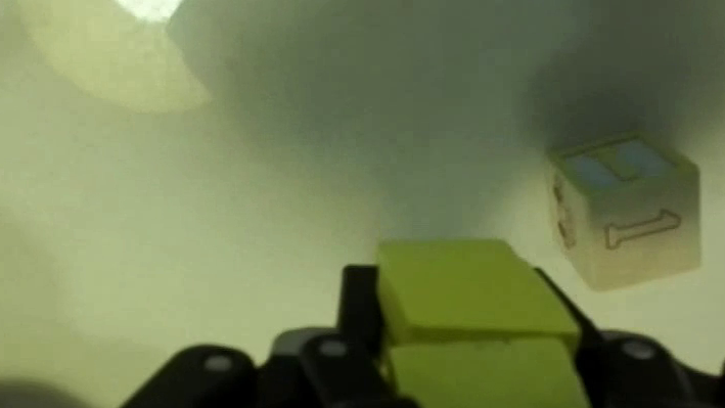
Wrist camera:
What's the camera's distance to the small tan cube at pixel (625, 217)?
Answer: 196mm.
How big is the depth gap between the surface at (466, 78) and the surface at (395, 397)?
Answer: 99mm.
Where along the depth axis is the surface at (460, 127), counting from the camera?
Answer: 211mm.
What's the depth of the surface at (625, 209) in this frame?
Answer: 195mm.
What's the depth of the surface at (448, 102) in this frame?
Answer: 207mm.
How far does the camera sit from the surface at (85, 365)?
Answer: 233mm.
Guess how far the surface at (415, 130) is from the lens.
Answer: 210mm.
